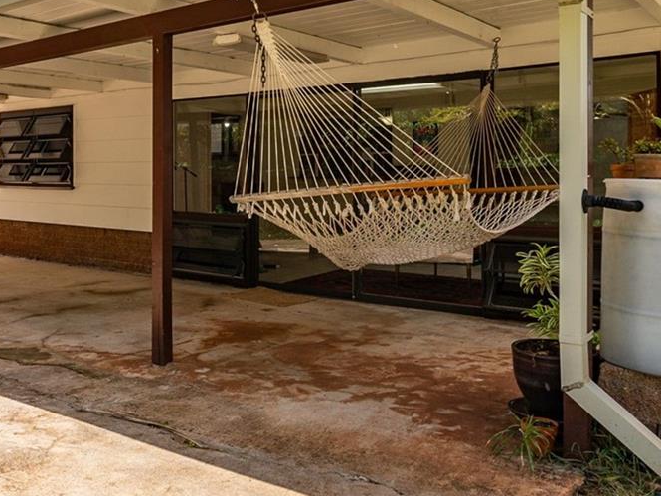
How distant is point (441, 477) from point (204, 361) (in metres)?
1.80

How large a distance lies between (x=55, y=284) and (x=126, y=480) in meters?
4.66

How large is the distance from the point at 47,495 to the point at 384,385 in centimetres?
195

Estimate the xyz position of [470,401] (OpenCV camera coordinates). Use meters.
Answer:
(0.63, 0.72, 3.66)

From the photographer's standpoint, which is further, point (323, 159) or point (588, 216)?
point (323, 159)

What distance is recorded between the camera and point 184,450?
2.85 m

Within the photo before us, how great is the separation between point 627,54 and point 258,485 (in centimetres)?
402

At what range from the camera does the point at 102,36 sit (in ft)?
12.8

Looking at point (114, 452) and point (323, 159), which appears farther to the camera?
point (323, 159)

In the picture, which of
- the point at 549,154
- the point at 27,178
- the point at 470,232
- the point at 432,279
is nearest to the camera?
the point at 470,232

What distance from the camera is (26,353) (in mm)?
4134

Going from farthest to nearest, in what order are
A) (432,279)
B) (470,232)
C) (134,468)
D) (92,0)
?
(432,279) > (470,232) > (92,0) > (134,468)

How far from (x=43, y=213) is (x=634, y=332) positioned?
286 inches

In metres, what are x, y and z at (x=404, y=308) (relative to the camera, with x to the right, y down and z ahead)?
(0.54, 0.47, 5.96)

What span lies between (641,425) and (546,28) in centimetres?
318

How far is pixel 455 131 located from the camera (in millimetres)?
5137

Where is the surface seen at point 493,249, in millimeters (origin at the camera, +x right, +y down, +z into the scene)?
(1144, -17, 5516)

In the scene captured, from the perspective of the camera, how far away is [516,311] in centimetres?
548

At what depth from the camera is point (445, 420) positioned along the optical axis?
337 centimetres

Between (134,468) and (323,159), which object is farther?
(323,159)

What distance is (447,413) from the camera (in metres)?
3.47

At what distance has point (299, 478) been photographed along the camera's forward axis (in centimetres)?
268

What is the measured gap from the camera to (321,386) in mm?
3785
